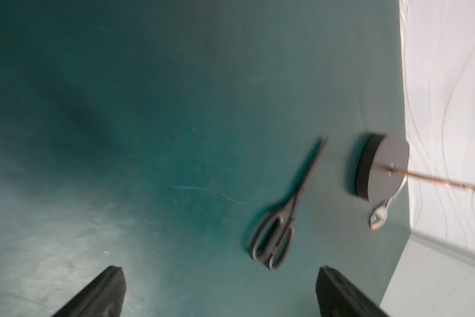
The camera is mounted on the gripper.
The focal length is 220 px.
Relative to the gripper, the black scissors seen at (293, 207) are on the right.
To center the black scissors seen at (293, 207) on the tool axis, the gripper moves 8.9 cm right and 8.2 cm down.
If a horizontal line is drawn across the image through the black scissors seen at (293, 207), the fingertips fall below it.
